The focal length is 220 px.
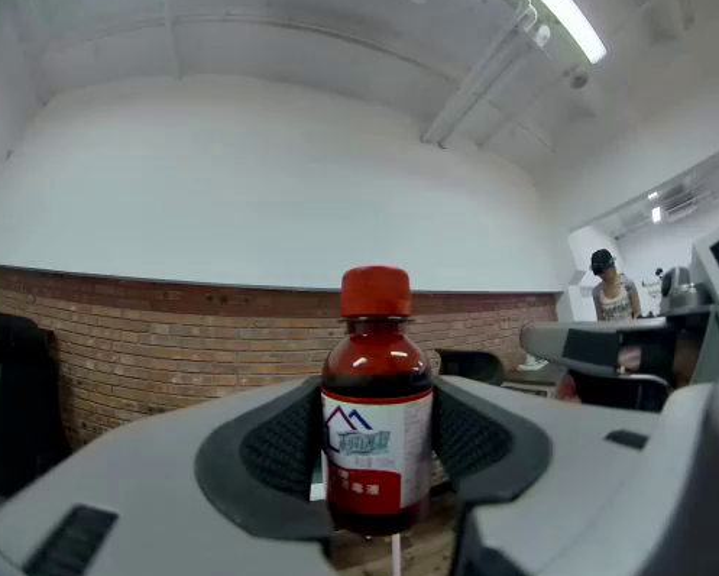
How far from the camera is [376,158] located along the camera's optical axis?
56.33 inches

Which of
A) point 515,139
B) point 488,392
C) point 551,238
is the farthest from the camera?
point 551,238

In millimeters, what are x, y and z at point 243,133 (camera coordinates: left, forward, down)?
(764, 1132, -977)

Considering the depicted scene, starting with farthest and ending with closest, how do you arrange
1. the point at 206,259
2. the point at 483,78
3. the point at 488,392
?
the point at 483,78 → the point at 206,259 → the point at 488,392

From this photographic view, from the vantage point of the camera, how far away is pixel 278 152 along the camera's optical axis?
118.5 cm

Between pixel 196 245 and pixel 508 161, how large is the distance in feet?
11.062

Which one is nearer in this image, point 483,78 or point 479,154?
point 483,78

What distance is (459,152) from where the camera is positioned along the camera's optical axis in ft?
5.998

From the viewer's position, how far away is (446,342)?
1.435 m

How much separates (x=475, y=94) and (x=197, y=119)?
2087 mm

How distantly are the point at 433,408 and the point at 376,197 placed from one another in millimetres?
1406

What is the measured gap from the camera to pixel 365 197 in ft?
4.309

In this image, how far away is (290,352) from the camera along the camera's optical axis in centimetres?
110.9

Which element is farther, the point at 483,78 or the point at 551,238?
the point at 551,238

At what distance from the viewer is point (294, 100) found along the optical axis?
1.316m

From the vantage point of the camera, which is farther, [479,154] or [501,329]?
[479,154]

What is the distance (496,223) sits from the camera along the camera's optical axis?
1742mm

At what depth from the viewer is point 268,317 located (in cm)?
111.2

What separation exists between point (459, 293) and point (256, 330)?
1.310m

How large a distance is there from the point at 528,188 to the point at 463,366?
277.8 centimetres

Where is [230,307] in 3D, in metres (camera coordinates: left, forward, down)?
(0.669, 1.058, 0.108)

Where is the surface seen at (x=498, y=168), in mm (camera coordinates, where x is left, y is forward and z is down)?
(-1613, 2040, -1381)

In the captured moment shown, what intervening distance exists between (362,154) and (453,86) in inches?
47.10
